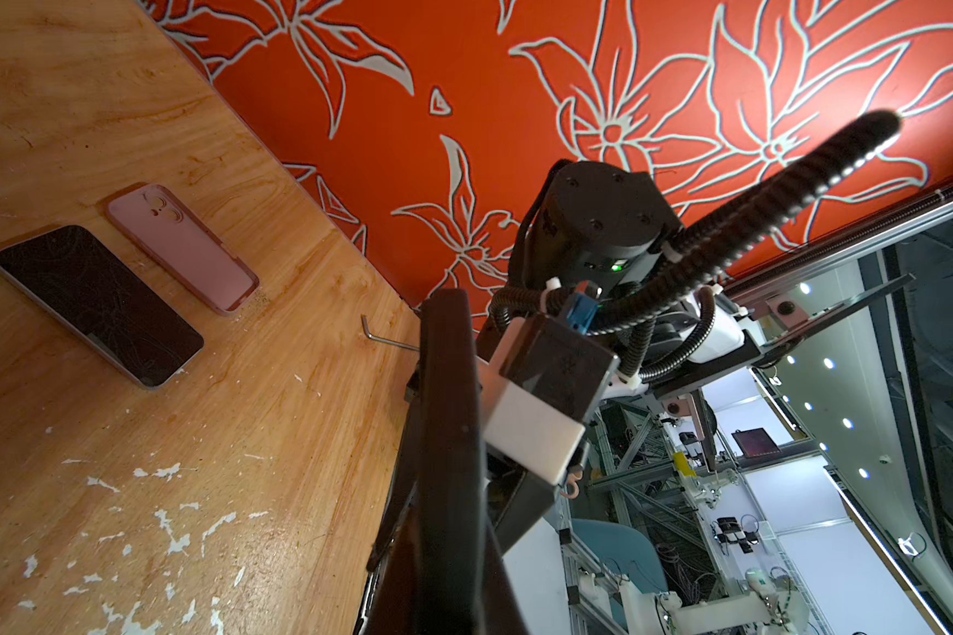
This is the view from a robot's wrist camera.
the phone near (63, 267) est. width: 70 mm
